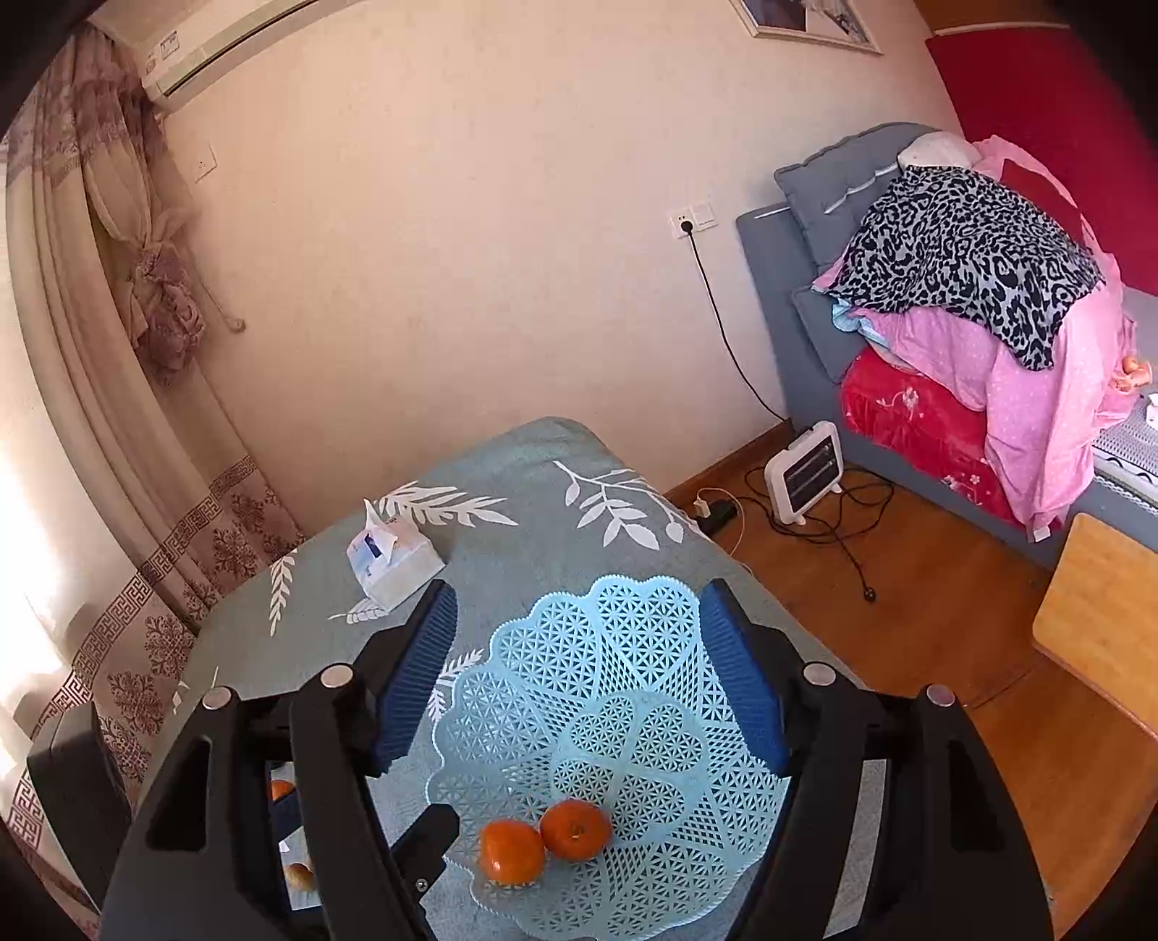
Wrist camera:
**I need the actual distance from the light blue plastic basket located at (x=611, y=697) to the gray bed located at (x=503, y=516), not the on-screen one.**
approx. 294 millimetres

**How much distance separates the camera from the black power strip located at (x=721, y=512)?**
approx. 1457 millimetres

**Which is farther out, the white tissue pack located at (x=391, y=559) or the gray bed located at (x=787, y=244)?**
the gray bed

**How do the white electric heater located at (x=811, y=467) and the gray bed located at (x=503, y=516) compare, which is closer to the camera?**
the gray bed

